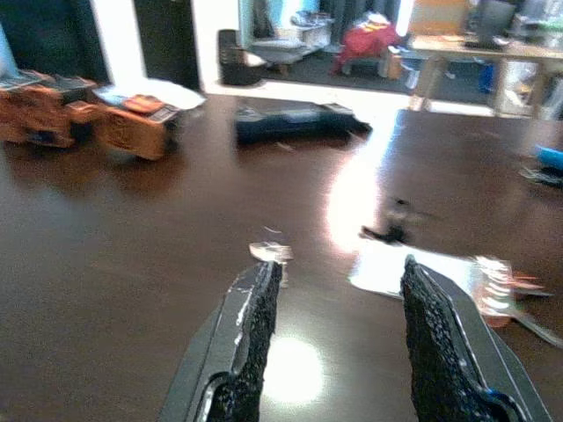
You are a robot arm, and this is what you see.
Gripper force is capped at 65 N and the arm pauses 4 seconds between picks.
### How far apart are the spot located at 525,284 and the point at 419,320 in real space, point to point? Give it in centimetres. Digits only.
23.5

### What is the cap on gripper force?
65 N

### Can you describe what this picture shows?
Two dark gripper fingers reach over a shiny dark tabletop with assorted small items on it, with orange and black objects at the left and a room with furniture in the background.

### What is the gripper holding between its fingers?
Nothing, it's empty

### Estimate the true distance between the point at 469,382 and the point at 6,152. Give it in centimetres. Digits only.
64.7

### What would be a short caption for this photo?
Open gripper above a cluttered dark table

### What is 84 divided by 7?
12

